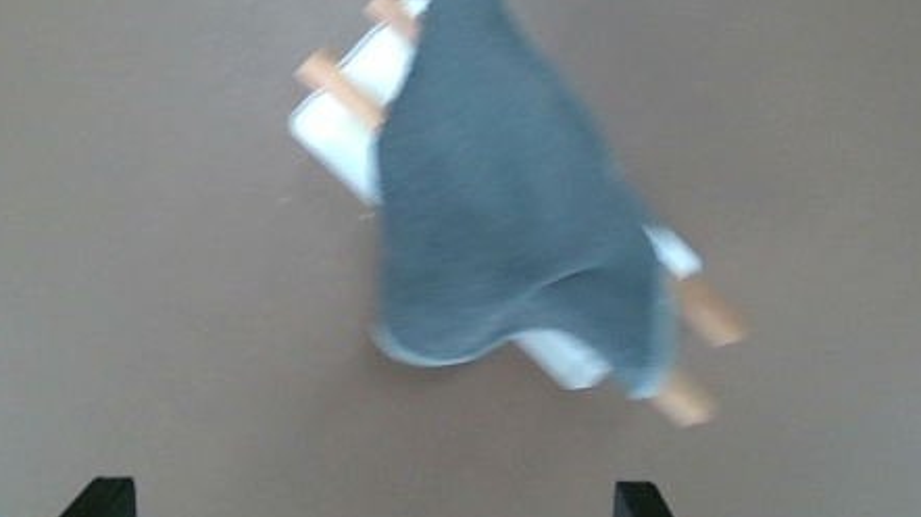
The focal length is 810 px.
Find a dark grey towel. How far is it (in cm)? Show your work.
Location: (515, 140)
Edges: (382, 182), (624, 182)
Apparent size = 624 - 382 = 242 px
Physical size ~ 12.3 cm
Distance from the camera = focal length * physical size / apparent size = 810 * 12.3 / 242 = 41.2 cm
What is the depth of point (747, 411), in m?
0.504
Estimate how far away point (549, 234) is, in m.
0.389
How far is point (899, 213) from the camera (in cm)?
49.7
